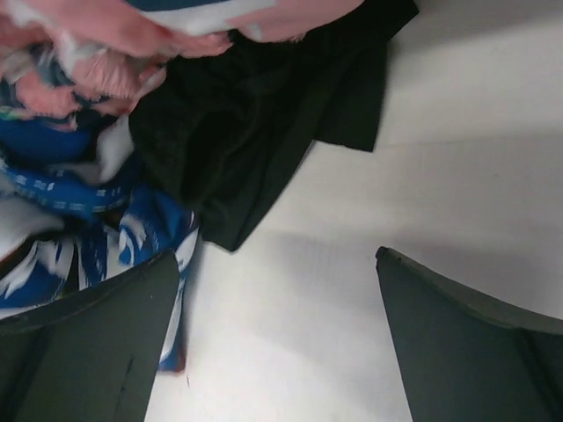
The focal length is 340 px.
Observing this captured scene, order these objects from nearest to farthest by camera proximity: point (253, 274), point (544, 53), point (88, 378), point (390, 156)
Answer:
1. point (88, 378)
2. point (544, 53)
3. point (390, 156)
4. point (253, 274)

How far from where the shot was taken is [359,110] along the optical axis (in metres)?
0.18

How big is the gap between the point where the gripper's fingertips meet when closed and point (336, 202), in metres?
0.06

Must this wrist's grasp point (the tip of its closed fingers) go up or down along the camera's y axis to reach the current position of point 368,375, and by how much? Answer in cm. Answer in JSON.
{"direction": "down", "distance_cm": 6.0}

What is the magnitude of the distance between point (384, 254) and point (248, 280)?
0.11 m

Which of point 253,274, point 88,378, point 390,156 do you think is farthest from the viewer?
point 253,274

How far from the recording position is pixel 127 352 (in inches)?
3.92

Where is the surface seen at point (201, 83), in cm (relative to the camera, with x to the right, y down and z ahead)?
(-4.8, -7.9, 20.4)

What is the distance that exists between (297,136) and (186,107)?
69 millimetres

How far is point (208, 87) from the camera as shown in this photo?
20.4 centimetres

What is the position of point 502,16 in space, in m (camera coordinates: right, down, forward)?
(0.092, -0.083, 0.142)

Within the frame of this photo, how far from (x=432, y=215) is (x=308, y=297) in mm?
82

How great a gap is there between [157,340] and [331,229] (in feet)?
0.34

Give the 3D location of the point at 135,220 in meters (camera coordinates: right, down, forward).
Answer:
(-0.109, 0.003, 0.252)

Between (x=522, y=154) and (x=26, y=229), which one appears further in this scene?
(x=26, y=229)

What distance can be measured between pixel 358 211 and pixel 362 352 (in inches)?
2.76

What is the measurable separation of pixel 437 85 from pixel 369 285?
0.10m

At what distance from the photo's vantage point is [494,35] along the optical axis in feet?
0.47

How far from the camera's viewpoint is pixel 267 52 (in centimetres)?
19.2

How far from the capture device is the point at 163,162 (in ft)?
0.70

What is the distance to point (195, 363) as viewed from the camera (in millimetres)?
260

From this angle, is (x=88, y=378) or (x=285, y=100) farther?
(x=285, y=100)

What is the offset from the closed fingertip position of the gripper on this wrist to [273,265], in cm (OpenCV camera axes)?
(-0.5, 1.4, 6.7)

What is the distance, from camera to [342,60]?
0.611 feet

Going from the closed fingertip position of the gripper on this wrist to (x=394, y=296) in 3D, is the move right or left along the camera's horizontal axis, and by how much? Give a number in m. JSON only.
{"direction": "right", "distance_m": 0.043}

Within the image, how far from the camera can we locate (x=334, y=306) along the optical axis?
0.596 ft

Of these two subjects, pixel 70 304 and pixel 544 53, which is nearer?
pixel 70 304
